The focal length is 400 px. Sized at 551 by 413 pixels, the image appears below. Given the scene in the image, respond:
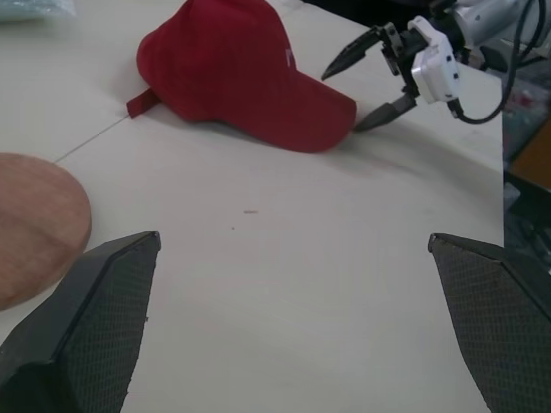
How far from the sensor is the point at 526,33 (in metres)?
0.40

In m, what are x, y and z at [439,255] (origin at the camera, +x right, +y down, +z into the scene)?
(0.040, 0.012, 0.099)

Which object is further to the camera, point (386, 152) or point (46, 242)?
point (386, 152)

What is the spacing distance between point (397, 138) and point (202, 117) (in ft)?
0.77

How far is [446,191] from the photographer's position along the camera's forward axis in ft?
1.40

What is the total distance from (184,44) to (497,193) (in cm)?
36.8

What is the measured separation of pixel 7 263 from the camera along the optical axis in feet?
0.77

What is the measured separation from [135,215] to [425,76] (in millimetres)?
292

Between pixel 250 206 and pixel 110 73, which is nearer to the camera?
pixel 250 206

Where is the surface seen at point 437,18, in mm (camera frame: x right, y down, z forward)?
(167, -195, 417)

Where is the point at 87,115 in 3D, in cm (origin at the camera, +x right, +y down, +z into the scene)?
(-17.8, -8.7, 37.0)

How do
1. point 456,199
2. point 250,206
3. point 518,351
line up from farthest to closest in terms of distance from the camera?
point 456,199, point 250,206, point 518,351

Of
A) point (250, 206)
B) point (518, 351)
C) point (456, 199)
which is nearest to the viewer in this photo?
point (518, 351)

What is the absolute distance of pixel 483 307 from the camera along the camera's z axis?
3.10 inches

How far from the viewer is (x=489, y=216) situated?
1.354ft

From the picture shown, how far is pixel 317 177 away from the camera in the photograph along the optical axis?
38.9cm

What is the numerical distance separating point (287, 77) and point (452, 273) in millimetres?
359

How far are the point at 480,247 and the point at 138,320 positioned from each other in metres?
0.07

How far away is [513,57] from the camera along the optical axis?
40.7cm

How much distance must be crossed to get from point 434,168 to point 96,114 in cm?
36.0

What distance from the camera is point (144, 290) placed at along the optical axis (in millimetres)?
88

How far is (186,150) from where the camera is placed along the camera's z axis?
0.37m
